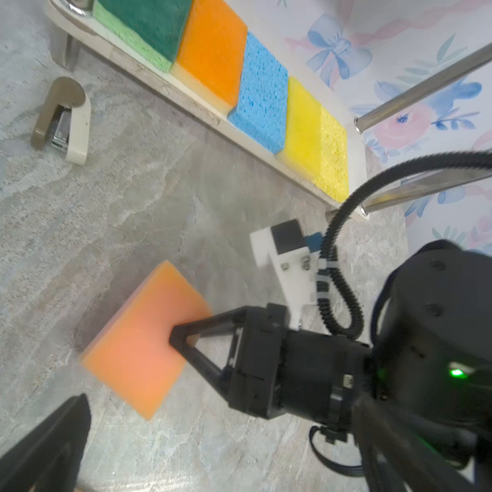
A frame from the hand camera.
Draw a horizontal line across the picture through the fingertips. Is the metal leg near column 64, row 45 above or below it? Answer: above
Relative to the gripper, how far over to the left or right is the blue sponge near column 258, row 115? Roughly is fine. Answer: right: 5 cm
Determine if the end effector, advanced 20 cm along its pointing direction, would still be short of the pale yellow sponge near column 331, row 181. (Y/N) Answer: Y
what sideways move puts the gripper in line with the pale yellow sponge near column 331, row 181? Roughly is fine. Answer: right: 16 cm
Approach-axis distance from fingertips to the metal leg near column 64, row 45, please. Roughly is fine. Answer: about 24 cm
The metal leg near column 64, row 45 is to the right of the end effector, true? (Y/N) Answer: N
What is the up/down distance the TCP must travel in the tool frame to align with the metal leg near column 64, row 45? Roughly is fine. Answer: up: 13 cm
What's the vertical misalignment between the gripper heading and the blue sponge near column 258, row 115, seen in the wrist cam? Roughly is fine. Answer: up: 8 cm
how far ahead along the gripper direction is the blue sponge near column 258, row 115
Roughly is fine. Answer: about 28 cm
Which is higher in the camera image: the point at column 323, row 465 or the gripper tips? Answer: the gripper tips
